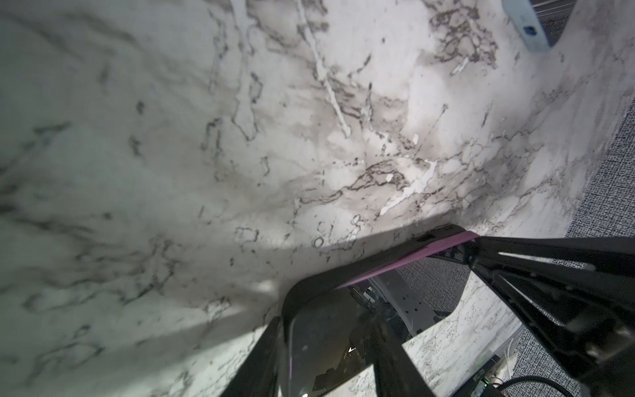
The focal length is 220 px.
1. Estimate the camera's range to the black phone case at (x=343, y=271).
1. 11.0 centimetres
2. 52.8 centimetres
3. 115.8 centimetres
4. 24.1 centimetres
1.
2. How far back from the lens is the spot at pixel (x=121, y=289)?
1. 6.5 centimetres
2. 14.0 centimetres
1.
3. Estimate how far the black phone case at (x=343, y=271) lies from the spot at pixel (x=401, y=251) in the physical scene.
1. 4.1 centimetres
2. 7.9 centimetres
1.
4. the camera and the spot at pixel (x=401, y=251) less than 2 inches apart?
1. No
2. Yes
1.
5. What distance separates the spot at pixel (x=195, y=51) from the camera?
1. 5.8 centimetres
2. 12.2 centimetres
1.
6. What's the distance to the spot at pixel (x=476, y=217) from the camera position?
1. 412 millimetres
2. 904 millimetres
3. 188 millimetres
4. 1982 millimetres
3.
